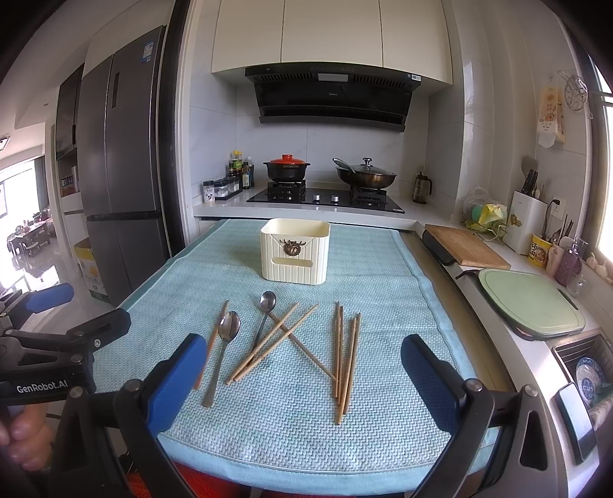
estimated width of the box at pixel column 292, row 246:
157 millimeters
real distance the wooden cutting board at pixel column 463, row 244 to the wooden chopstick at pixel column 252, row 365:
713 millimeters
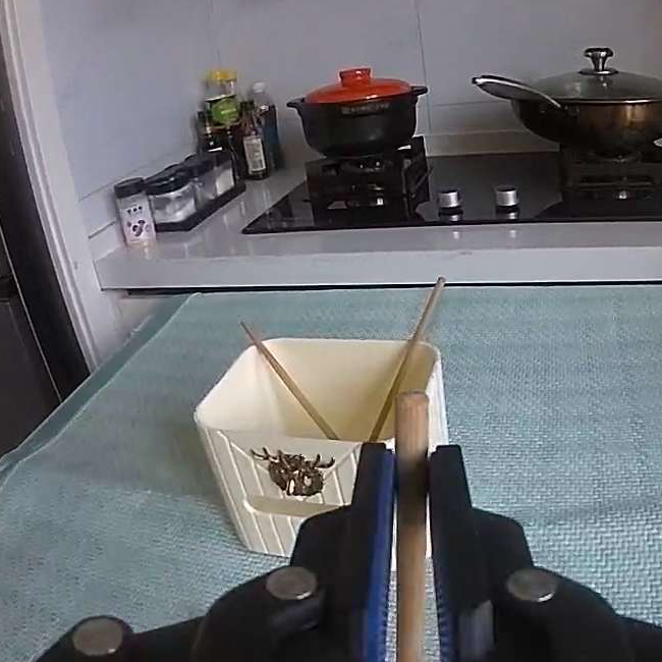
estimated width of the red-lidded pot:
208 millimeters
real distance the red-lidded pot at pixel column 356, row 115 to the chopstick at pixel column 261, row 345:
620 millimeters
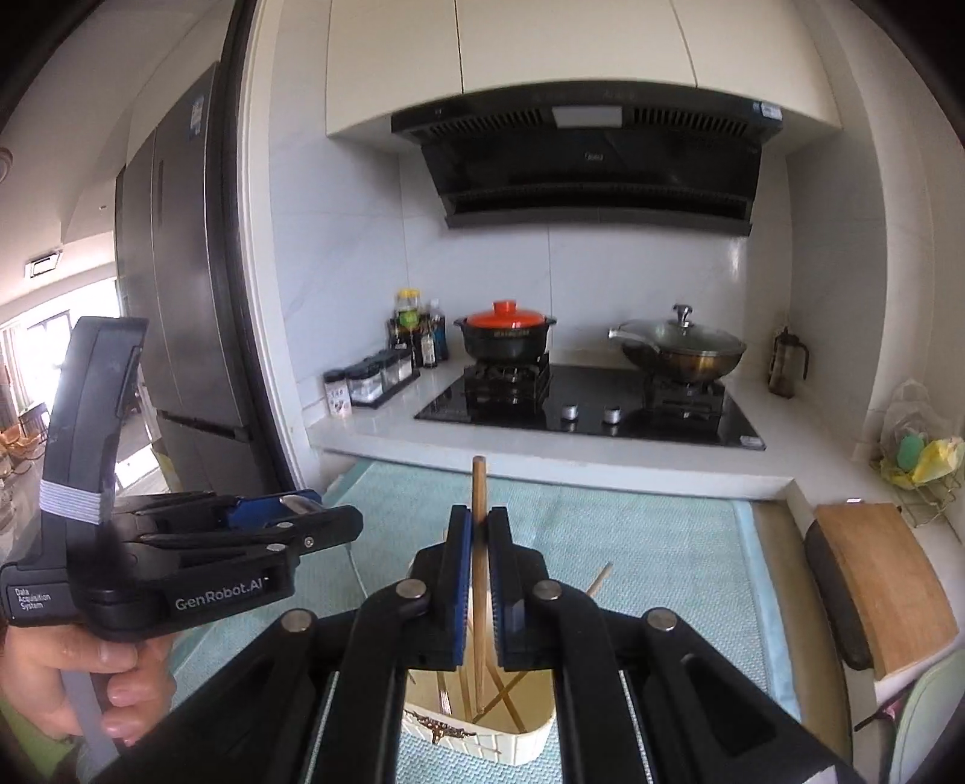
real distance the red-lidded pot at pixel column 500, row 336 to the grey fridge at pixel column 179, row 276:
915 millimeters
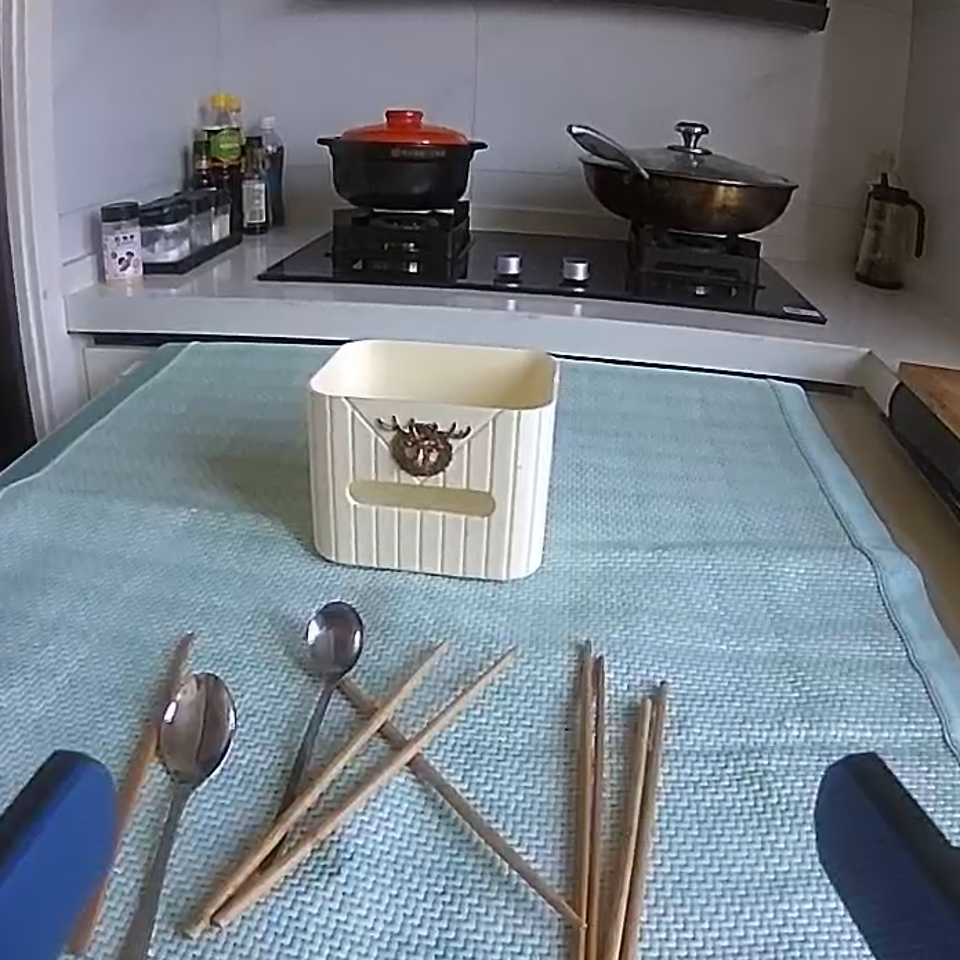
real distance the box at pixel column 424, row 442 to the wooden chopstick at pixel column 372, row 786:
227 millimeters
